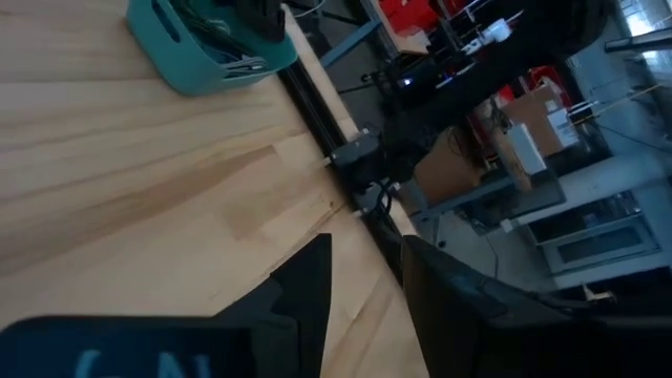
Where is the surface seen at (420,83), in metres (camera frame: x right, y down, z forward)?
(0.807, -1.066, 3.327)

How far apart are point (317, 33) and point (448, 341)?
2.853 metres

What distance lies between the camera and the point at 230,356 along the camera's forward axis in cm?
3.5

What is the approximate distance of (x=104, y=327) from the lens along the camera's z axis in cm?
3.5

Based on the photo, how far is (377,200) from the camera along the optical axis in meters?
0.606

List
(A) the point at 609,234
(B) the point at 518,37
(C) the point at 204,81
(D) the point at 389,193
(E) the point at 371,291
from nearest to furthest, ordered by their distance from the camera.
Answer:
(C) the point at 204,81 < (B) the point at 518,37 < (E) the point at 371,291 < (D) the point at 389,193 < (A) the point at 609,234

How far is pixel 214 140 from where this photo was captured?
1.386 ft

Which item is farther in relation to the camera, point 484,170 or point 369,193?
point 484,170

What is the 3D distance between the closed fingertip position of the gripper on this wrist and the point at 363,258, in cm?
47.9

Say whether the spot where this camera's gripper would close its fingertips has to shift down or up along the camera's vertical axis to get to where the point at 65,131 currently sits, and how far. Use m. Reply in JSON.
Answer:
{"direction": "up", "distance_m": 0.071}

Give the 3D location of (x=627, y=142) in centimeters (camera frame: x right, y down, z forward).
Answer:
(389.8, -67.2, 453.2)

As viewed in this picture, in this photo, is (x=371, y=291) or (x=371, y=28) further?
(x=371, y=28)

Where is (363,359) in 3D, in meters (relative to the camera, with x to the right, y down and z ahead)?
(0.036, 0.235, 0.474)

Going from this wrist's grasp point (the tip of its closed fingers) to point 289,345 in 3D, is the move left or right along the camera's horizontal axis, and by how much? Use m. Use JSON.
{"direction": "left", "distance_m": 0.018}

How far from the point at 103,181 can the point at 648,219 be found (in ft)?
20.568

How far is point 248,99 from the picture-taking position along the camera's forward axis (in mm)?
511

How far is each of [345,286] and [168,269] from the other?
0.269m

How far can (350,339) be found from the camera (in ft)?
1.532

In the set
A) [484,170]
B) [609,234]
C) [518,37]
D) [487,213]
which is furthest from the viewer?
[609,234]

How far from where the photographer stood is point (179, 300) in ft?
1.009

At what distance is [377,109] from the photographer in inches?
134.74

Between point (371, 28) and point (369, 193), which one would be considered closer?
point (369, 193)

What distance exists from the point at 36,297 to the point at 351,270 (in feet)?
1.257

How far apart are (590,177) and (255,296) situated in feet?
19.704

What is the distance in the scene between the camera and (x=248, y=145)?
0.468 metres

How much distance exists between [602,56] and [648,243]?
2665 mm

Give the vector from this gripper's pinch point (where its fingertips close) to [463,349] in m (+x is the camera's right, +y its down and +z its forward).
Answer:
(0.014, 0.011, -0.044)
